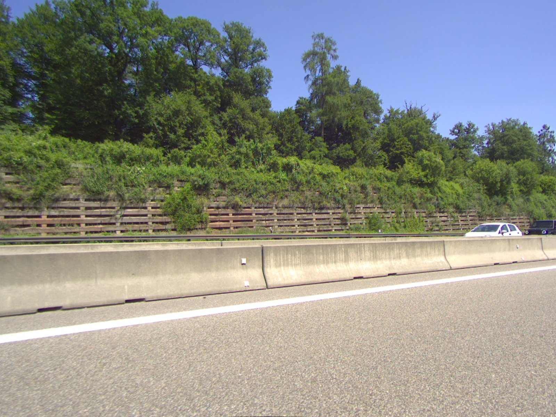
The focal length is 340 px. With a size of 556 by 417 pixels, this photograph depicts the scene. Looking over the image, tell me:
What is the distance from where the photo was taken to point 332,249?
7.88m

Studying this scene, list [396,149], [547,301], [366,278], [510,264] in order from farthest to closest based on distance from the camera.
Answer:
[396,149]
[510,264]
[366,278]
[547,301]

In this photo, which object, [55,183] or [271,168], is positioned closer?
[55,183]

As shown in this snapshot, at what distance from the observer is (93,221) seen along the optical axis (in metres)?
25.5

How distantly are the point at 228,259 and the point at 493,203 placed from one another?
61.0m

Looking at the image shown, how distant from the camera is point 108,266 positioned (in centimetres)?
536

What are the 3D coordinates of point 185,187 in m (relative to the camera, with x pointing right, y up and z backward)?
(-7.94, 1.76, -29.19)

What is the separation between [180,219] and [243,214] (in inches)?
241

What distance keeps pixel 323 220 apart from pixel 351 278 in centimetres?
2996

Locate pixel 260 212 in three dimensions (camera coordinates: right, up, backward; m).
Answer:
(-1.74, -0.39, -33.06)

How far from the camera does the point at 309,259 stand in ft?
24.7

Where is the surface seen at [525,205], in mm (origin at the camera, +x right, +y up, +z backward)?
(43488, 474, -61237)

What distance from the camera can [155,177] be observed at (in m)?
28.5

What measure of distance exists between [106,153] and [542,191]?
7626 cm

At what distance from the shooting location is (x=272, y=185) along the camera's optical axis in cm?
3432

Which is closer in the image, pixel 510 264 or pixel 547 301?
pixel 547 301

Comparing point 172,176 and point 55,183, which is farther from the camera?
point 172,176

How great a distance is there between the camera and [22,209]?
23.1m

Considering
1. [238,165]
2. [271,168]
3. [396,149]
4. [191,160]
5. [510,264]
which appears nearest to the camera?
[510,264]

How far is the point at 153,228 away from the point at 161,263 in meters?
23.2

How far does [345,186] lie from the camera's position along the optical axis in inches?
1568

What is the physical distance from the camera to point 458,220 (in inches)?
1983

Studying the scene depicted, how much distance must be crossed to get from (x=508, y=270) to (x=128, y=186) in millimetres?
25784
